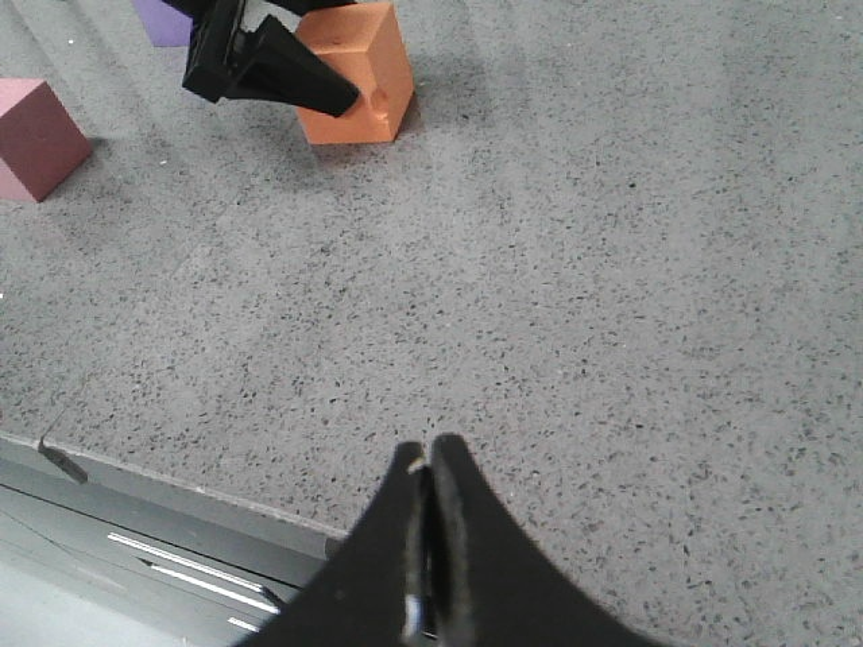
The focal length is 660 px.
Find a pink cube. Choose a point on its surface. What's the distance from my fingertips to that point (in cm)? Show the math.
Where the fingertips would meet: at (444, 490), depth ≈ 11.7 cm
Pink cube: at (43, 147), depth ≈ 46.0 cm
Ahead = object depth - fingertip depth = 46.0 - 11.7 = 34.3 cm
Right of the fingertips ≈ -26.6 cm
Down from the fingertips ≈ -14.2 cm
Distance = √(ahead² + right² + down²) = √(34.3² + (-26.6)² + (-14.2)²) = 45.7 cm
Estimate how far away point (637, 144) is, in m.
0.372
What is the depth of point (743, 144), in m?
0.353
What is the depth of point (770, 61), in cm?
39.6
